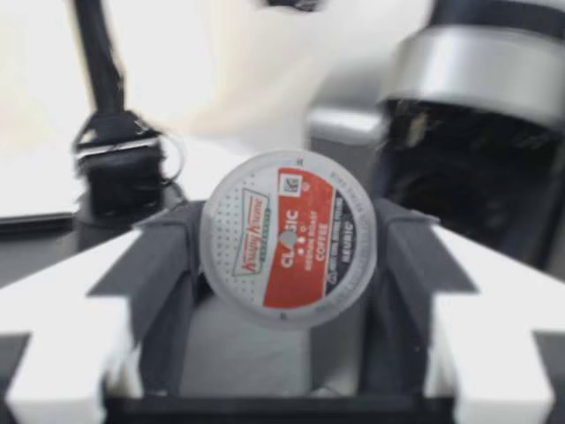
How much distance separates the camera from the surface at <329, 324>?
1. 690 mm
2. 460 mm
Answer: 2.
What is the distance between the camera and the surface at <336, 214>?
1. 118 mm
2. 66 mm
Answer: 1.
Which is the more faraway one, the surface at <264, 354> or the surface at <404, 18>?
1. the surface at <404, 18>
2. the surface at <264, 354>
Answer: 1.
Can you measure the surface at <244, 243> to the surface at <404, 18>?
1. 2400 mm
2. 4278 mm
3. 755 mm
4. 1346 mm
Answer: 3.
